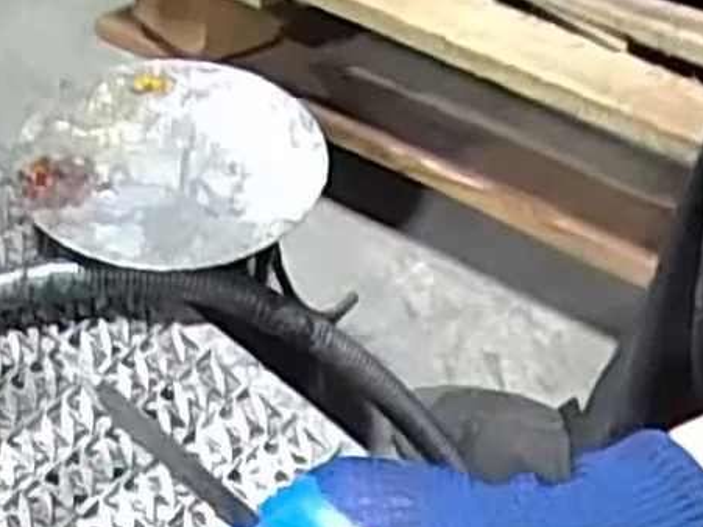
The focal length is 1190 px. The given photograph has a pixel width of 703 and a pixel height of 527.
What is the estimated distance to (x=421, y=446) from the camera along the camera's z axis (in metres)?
0.695

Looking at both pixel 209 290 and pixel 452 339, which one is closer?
pixel 209 290

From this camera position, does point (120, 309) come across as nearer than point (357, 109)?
Yes

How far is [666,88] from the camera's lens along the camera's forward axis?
0.757 meters

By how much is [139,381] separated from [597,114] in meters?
0.344

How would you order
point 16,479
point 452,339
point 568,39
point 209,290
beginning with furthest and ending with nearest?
point 452,339
point 568,39
point 209,290
point 16,479

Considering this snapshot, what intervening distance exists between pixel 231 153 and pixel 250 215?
0.046 metres

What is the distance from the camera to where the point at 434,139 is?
2.949 ft

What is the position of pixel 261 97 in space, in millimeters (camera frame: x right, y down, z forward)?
(-52, -95, 682)

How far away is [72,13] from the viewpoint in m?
1.101

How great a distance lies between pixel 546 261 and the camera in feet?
2.845

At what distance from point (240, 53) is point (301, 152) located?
315 millimetres

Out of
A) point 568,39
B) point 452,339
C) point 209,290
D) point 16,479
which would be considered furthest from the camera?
point 452,339

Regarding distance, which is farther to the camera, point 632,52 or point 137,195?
point 632,52

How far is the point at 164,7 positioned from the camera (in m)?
0.888

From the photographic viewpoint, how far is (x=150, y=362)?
59.7cm

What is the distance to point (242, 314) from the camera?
2.073 feet

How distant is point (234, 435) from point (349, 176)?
15.94 inches

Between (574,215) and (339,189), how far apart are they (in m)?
0.207

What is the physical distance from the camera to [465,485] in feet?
0.944

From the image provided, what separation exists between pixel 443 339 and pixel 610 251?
0.140 metres

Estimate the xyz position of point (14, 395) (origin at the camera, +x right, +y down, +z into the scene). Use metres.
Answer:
(-0.169, 0.066, 0.580)

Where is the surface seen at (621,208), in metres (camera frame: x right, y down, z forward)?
(0.191, -0.039, 0.874)
